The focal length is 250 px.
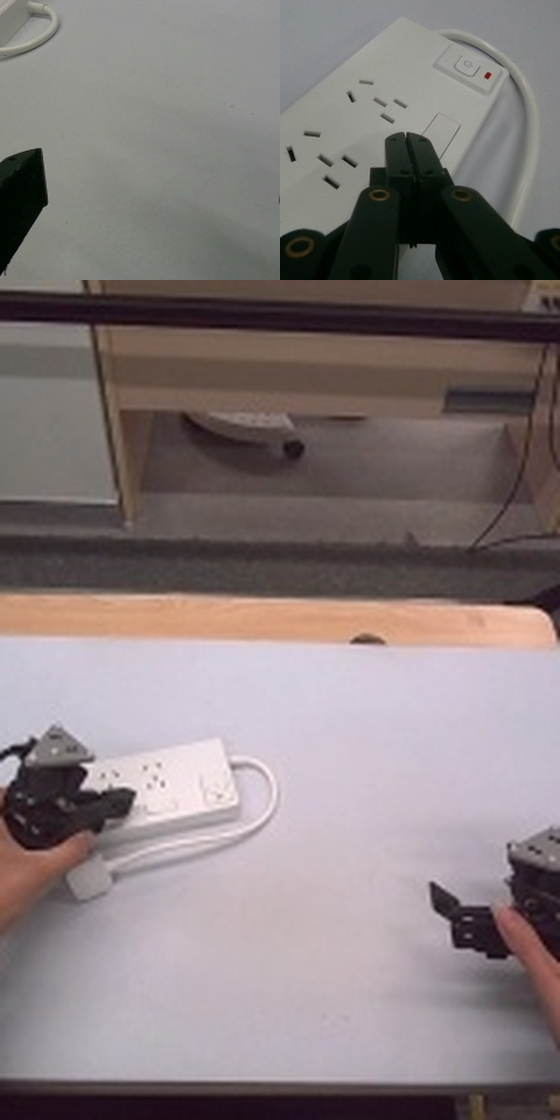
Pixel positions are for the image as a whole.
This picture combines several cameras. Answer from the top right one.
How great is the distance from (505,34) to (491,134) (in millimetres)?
116

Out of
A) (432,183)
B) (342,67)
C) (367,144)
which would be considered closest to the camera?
(432,183)

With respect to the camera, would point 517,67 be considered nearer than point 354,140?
No

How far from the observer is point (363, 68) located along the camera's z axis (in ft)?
0.478

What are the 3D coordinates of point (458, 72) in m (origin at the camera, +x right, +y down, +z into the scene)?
(0.022, -0.041, 0.159)

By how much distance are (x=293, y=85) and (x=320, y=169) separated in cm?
8.0

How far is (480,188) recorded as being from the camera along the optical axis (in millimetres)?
151

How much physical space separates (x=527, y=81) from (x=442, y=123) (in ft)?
0.358

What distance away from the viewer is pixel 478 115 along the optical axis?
0.147 metres

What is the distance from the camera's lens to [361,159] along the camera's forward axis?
0.115m

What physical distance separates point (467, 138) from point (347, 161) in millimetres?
63

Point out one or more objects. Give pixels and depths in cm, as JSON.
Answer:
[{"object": "power strip", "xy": [307, 162], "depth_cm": 10.7}]

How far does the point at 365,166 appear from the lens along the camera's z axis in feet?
0.373

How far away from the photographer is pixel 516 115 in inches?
7.42

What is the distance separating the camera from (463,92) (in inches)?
6.02

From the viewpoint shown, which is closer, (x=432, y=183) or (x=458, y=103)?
(x=432, y=183)

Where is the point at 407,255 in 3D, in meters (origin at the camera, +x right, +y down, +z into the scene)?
(-0.006, 0.052, 0.114)

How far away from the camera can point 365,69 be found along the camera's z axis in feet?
0.477
